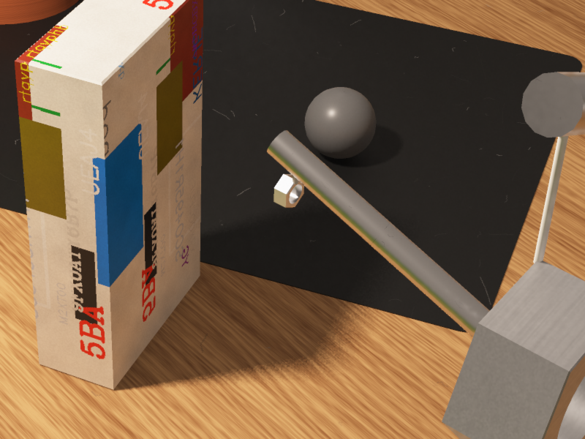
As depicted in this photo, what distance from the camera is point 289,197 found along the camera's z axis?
0.45 meters

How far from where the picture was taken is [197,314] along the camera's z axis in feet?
2.24

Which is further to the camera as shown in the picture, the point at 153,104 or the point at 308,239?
the point at 308,239

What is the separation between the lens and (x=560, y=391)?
0.27m

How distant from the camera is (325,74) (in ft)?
2.83

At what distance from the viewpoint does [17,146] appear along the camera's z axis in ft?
2.58

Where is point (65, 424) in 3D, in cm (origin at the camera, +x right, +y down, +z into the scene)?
(-10.0, 9.0, 62.2)

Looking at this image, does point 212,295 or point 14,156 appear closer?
point 212,295

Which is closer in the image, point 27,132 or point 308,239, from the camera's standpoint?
point 27,132

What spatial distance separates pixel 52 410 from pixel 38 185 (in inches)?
4.26

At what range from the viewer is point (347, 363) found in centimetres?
66.2

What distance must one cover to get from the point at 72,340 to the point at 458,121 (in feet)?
0.98

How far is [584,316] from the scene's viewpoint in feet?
0.90

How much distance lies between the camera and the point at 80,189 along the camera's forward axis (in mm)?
576

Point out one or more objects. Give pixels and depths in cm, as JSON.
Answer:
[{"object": "box", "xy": [112, 178], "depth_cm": 57.3}]

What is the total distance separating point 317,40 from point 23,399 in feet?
1.16

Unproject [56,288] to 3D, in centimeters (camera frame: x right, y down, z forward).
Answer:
(-10.3, 3.0, 61.6)

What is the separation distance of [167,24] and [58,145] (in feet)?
0.22
